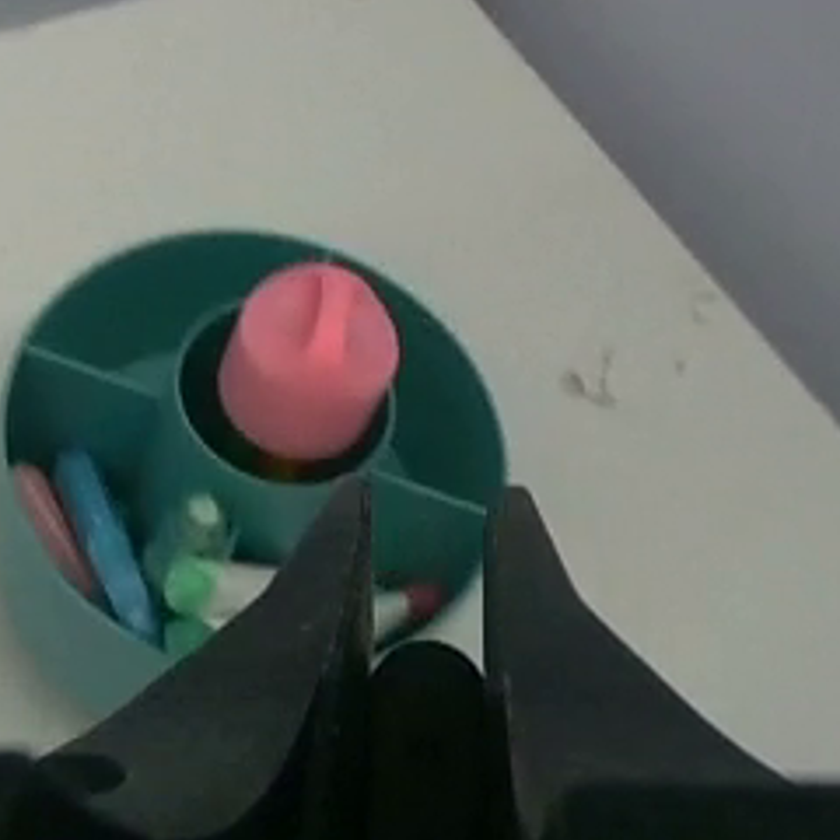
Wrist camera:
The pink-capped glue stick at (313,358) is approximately 5 cm in width.
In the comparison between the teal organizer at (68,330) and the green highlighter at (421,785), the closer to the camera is the green highlighter.
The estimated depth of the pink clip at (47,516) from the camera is 38 cm.
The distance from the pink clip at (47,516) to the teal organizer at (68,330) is 6 cm.
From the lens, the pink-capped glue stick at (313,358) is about 34 cm away.
